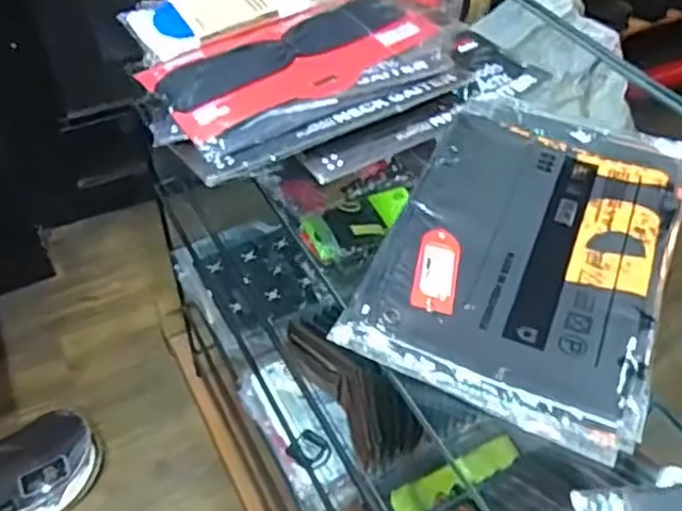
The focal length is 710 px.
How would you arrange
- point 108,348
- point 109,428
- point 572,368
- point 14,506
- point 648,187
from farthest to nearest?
1. point 108,348
2. point 109,428
3. point 14,506
4. point 648,187
5. point 572,368

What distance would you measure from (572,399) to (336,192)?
69.5 centimetres

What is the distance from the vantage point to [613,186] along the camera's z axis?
1.849ft

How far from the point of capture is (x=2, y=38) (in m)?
1.56

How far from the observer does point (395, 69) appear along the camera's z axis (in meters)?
0.61

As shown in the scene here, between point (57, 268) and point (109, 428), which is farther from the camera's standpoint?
point (57, 268)

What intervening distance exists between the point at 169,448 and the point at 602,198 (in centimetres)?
131.3

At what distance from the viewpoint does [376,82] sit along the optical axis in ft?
1.99

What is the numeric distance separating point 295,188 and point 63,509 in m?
0.96

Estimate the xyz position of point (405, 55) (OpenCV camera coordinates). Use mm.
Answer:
(56, -175, 619)

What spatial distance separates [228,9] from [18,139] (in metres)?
1.27

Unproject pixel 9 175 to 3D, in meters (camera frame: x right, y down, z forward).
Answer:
(-0.840, -0.204, 1.772)

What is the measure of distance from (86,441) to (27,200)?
26.28 inches

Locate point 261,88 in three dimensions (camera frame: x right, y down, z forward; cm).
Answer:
(-6.7, -14.0, 59.1)

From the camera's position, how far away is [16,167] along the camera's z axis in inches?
69.80

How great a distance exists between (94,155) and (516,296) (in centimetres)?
164.3

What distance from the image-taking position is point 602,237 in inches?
20.55

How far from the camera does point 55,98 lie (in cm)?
174.9

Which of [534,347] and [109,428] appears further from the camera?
[109,428]

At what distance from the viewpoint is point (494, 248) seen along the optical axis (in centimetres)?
51.3

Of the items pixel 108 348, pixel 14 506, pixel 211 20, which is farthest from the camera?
pixel 108 348

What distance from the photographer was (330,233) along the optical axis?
3.439ft

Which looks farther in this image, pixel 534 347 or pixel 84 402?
pixel 84 402
